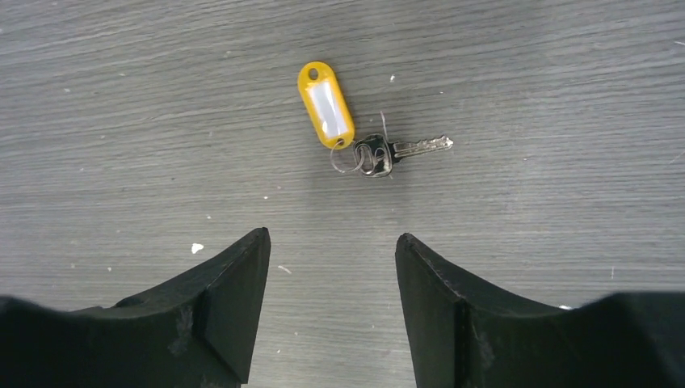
The forward offset of the yellow-orange tag from the gripper's fingertips along the gripper's pointing direction is 8.6 cm.
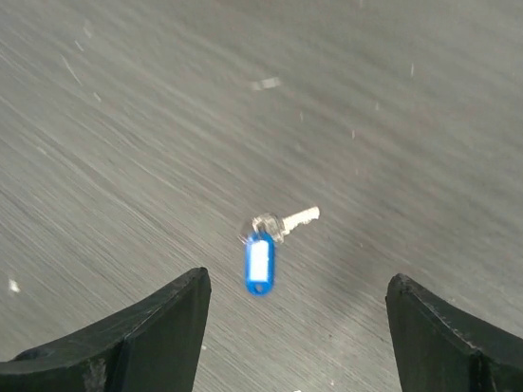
The forward offset of the blue tag from the gripper's fingertips along the gripper's pointing direction is 11.1 cm.
